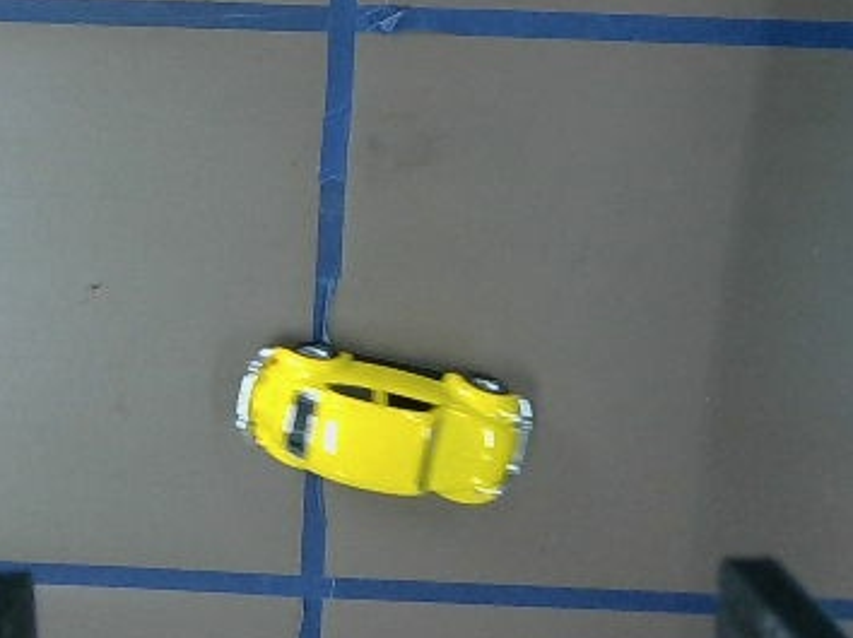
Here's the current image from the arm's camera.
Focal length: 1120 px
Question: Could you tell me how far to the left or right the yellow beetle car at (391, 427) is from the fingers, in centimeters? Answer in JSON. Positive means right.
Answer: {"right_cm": 2.7}

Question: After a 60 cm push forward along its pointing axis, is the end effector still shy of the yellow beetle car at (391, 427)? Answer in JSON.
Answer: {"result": false}

